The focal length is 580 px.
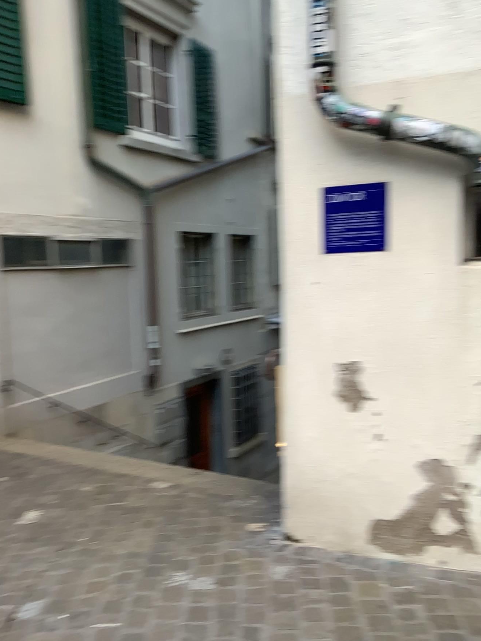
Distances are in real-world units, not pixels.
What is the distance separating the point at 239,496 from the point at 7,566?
1.27 metres

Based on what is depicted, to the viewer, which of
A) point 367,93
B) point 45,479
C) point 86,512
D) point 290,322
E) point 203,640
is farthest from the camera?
point 45,479

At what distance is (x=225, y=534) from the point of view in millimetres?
2757

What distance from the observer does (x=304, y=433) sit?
262 cm

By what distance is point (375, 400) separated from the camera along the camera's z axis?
97.7 inches

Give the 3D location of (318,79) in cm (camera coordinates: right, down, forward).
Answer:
(33, -101, 246)

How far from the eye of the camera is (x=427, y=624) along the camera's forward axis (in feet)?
6.75

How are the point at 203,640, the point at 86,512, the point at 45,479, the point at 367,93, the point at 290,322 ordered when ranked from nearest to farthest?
the point at 203,640 < the point at 367,93 < the point at 290,322 < the point at 86,512 < the point at 45,479

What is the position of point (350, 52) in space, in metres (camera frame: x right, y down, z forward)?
(0.45, -1.10, 2.39)

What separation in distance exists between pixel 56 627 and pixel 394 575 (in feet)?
4.32

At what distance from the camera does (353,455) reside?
2531mm

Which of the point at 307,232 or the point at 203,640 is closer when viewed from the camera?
the point at 203,640

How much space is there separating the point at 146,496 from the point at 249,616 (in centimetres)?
130

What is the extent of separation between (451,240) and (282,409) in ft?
3.40

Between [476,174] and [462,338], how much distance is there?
635 millimetres

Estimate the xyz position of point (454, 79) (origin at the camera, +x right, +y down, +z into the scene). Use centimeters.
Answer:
(83, -93, 226)

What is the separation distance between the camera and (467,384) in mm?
2339

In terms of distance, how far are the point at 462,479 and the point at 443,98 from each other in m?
1.53

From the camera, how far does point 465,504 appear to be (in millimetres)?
2374

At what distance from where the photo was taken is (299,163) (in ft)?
8.24

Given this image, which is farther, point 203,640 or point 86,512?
point 86,512

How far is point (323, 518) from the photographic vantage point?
8.54ft

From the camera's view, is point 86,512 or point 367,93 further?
point 86,512
